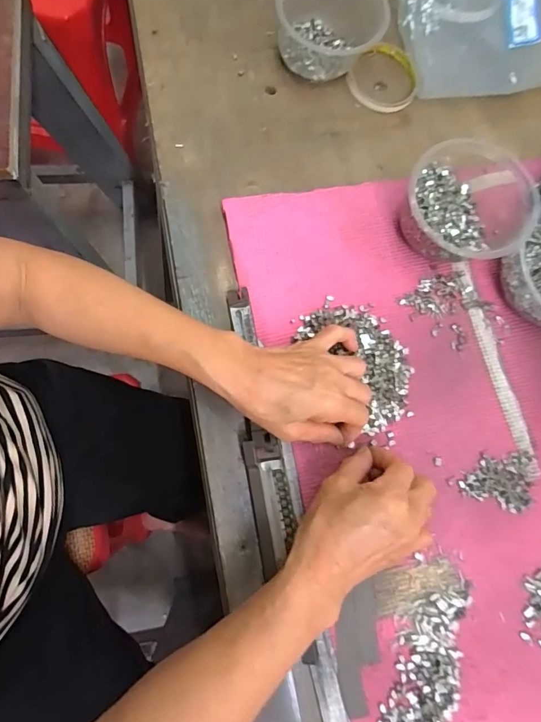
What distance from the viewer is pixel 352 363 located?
0.383 metres

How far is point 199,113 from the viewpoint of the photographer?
433 millimetres

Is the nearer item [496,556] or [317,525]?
[317,525]

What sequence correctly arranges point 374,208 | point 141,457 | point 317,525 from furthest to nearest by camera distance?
point 141,457 > point 374,208 > point 317,525

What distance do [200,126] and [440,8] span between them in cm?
30.6

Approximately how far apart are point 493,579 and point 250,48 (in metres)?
0.581

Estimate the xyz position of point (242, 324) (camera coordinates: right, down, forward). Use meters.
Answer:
(-0.032, -0.037, 0.396)

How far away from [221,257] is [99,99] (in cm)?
79.7

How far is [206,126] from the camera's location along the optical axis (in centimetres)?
43.3

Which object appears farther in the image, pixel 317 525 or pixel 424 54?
pixel 424 54

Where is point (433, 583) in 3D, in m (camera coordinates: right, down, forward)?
(0.128, 0.184, 0.405)

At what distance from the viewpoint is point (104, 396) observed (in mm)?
577

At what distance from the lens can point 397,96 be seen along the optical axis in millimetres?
489

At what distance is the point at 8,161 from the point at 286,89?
1.059 ft

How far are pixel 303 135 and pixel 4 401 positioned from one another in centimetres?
43.6

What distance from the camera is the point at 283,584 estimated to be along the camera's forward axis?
1.035 feet

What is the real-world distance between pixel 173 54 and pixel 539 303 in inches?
17.78

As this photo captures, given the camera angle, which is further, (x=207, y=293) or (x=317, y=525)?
(x=207, y=293)

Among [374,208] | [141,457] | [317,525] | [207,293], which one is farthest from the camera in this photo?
[141,457]

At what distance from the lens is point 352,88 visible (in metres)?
0.476

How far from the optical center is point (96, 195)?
40.91 inches

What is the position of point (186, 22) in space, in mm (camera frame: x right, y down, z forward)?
(-100, -390, 443)

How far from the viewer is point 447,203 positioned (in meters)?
0.422
